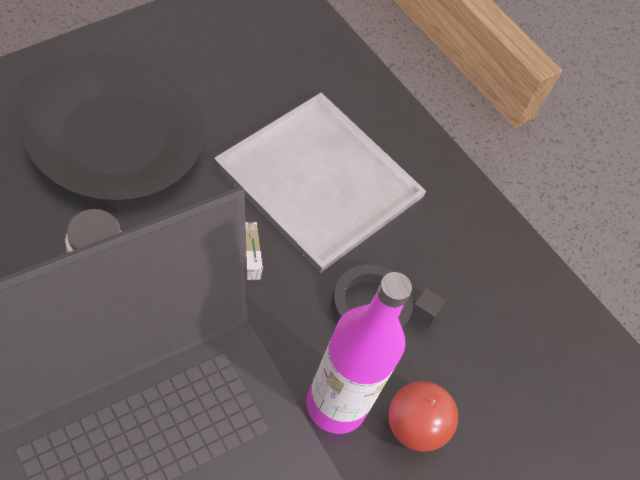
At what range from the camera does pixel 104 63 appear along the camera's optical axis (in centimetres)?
133.3

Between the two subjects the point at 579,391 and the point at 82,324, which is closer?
the point at 82,324

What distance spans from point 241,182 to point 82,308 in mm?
356

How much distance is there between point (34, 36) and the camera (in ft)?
7.991

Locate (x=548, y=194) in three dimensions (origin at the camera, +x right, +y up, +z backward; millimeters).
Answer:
(606, 121, -2460)

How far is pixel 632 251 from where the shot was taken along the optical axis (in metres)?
2.409

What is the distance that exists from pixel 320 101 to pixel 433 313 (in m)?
0.385

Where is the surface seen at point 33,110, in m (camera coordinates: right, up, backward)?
(-0.392, 0.177, -1.269)

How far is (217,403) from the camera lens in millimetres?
1099

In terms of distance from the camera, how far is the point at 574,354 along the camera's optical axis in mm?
1237

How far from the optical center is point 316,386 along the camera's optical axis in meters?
1.074

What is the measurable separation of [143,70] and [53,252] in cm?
31.8

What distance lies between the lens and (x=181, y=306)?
1.073 m

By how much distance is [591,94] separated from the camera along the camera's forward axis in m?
2.688

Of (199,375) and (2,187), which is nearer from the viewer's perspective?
(199,375)

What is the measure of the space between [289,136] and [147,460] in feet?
1.701
